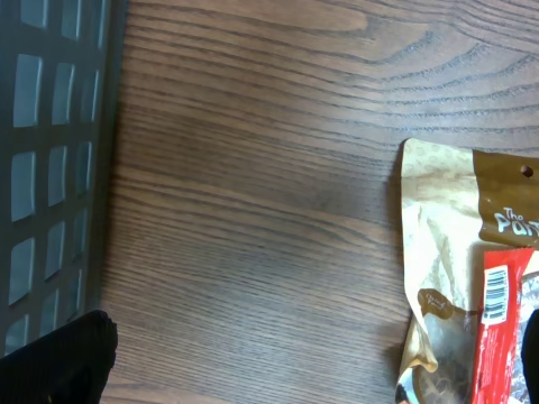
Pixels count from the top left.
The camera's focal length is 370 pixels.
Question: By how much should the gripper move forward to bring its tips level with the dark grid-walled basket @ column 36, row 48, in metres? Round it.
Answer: 0.08 metres.

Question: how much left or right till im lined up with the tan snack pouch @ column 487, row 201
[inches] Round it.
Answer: 4 inches to the right.

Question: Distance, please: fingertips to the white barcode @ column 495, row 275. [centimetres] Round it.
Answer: About 15 centimetres.

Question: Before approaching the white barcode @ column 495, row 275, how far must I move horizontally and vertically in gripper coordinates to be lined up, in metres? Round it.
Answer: You'd move 0.10 metres to the right and 0.05 metres down.

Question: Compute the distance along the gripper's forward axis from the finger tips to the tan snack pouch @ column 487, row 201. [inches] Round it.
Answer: Roughly 5 inches ahead of the tips.

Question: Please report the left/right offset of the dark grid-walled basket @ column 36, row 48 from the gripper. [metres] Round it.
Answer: From here, 0.10 metres to the left.

